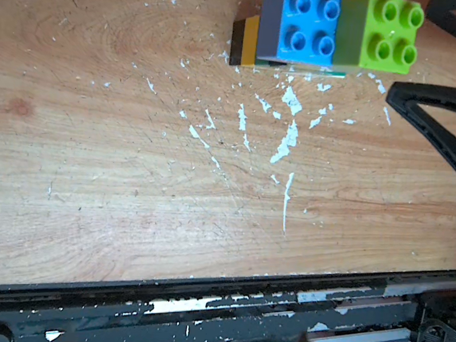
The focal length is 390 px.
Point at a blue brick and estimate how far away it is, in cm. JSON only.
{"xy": [300, 13], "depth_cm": 17.9}
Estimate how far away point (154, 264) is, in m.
0.303
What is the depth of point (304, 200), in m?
0.344
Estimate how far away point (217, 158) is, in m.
0.309
